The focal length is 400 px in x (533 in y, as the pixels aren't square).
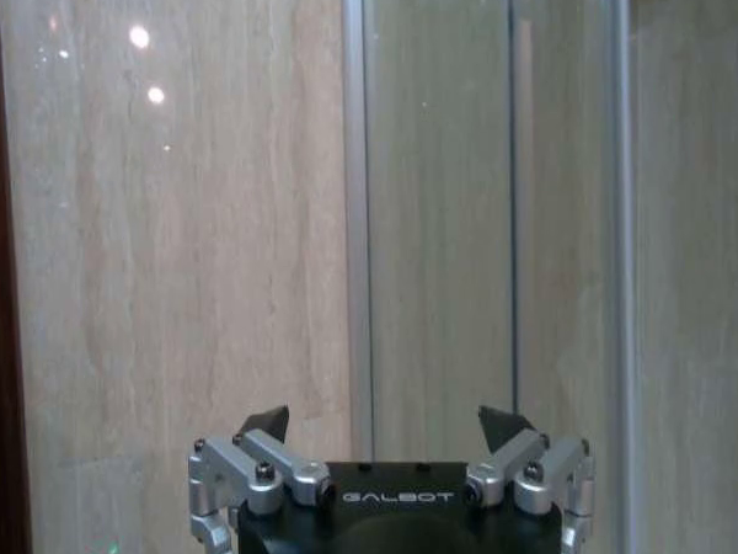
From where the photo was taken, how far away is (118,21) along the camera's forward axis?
1.942 ft

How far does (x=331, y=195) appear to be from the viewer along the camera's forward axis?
72.7 centimetres

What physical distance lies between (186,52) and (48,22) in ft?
0.583

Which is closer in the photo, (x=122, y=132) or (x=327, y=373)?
(x=122, y=132)

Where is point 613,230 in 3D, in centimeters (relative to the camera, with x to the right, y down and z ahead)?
(20.0, -2.8, 32.9)

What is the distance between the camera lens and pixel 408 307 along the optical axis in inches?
25.06

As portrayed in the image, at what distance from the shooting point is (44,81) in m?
0.559

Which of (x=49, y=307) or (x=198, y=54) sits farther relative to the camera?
(x=198, y=54)

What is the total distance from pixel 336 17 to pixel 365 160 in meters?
0.203

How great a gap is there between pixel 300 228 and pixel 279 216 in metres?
0.040

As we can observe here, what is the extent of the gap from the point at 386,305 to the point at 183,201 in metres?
0.355

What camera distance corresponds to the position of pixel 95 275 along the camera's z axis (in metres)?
0.585

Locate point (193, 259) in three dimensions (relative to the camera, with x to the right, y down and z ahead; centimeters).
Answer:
(-28.2, -2.1, 63.8)

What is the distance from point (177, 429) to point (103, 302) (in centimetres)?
18.4

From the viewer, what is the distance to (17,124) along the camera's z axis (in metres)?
0.548

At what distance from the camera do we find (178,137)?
626 millimetres

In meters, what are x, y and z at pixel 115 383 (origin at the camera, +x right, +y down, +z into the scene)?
(-0.387, 0.122, 0.597)

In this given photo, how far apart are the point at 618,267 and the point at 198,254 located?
22.58 inches

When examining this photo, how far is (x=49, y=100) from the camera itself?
56.1 cm

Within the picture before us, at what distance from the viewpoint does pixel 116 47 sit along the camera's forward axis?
59.1 cm

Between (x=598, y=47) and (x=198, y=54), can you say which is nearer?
(x=598, y=47)
